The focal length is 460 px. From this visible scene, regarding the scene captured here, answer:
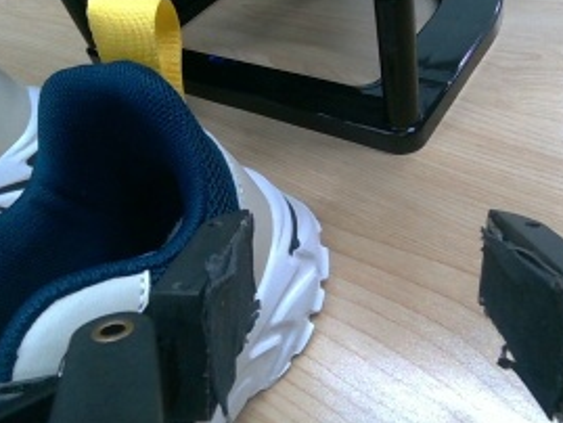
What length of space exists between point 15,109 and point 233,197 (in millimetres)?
165

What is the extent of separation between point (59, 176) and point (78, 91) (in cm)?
2.7

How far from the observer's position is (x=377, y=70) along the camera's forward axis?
271mm

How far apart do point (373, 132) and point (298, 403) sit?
0.131m

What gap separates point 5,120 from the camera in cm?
23.3

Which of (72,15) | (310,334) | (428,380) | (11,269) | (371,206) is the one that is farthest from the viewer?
(72,15)

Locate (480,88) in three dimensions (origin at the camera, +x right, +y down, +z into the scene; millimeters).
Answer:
(109, -67, 239)

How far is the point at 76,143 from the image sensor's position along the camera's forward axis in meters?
0.134

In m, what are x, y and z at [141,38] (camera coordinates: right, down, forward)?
(-0.037, -0.046, 0.126)

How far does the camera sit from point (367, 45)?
0.291 metres

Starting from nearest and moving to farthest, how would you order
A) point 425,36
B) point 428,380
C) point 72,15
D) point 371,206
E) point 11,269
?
1. point 11,269
2. point 428,380
3. point 371,206
4. point 425,36
5. point 72,15

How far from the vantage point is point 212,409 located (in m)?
0.075

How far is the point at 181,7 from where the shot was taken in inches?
14.60

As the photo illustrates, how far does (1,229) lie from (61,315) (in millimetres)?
55

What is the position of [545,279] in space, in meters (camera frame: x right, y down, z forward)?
(0.044, 0.011, 0.072)

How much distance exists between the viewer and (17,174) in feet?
0.784

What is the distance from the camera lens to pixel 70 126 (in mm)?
132

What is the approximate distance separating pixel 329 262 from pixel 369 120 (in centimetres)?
8.0

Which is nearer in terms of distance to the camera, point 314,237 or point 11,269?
point 11,269

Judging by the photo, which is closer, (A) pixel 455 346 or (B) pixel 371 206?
(A) pixel 455 346

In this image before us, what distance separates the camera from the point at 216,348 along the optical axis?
7.4 cm

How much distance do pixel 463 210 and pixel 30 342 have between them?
0.540 feet

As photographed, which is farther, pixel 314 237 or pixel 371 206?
pixel 371 206
